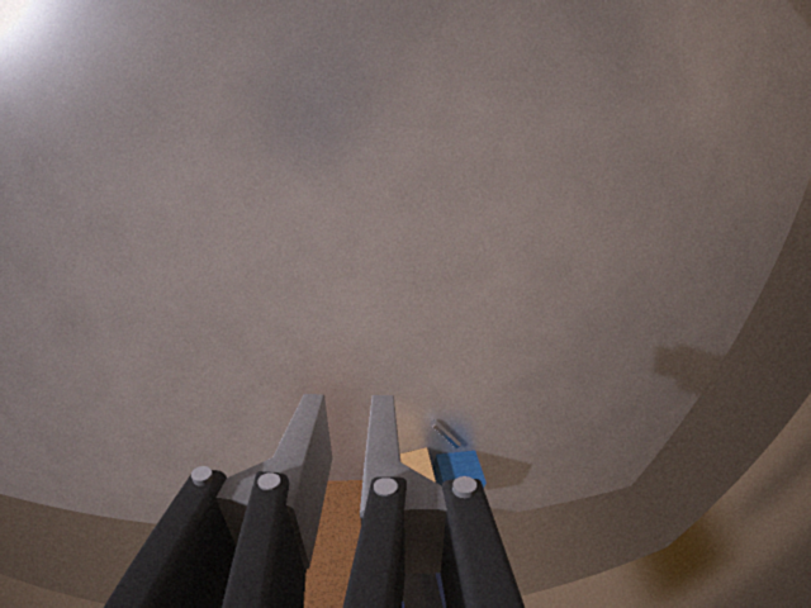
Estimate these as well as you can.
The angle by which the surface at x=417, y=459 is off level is 90°.
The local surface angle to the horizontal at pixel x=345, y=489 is 90°.
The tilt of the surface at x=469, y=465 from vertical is 0°.
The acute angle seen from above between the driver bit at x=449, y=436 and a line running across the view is 58°.
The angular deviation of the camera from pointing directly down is 36°.
